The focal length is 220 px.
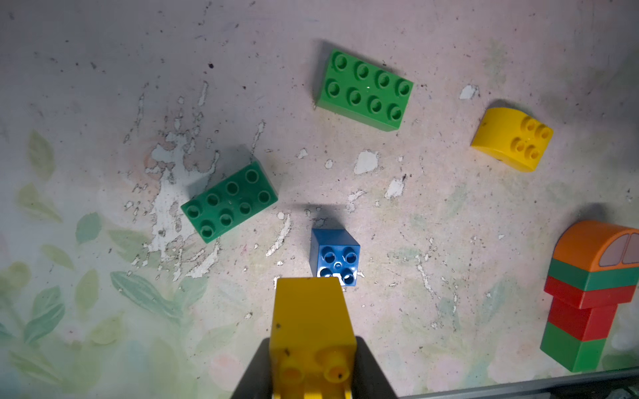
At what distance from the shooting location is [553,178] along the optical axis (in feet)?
0.71

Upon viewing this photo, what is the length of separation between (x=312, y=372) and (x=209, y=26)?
0.20 meters

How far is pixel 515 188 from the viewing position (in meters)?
0.21

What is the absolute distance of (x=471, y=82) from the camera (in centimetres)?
18.5

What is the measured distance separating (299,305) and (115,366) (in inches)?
8.77

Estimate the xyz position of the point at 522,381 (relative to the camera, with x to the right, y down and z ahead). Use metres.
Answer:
(0.264, 0.198, 0.281)

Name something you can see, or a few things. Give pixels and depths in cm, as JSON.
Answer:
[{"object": "darker green brick", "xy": [229, 201], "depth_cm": 16.4}, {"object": "blue square brick", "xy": [335, 257], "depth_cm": 16.2}, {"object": "green oblong brick", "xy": [364, 89], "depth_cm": 15.7}, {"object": "yellow brick", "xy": [313, 332], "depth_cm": 8.3}]

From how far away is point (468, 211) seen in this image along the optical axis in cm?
21.3

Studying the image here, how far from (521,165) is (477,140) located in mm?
43

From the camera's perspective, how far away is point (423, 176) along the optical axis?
19.8 centimetres

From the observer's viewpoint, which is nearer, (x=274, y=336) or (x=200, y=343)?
(x=274, y=336)

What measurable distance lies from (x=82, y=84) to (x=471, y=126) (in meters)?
0.29

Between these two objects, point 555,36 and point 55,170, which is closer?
point 55,170

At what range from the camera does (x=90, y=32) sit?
14.5cm

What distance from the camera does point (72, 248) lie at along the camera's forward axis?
6.81 inches

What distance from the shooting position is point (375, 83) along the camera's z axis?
15.6 cm

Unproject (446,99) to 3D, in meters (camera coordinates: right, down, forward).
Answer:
(0.111, -0.088, 0.186)
